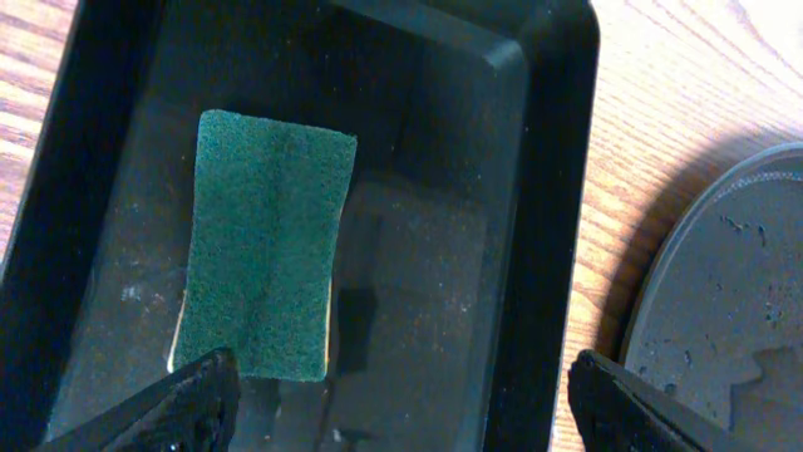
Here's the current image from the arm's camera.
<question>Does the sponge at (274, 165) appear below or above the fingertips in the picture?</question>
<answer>above</answer>
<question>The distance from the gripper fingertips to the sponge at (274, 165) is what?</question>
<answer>87 mm</answer>
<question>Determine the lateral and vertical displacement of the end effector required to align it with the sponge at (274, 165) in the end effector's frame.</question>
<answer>left by 45 mm, up by 28 mm</answer>
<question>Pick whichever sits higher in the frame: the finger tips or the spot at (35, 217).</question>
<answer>the spot at (35, 217)</answer>
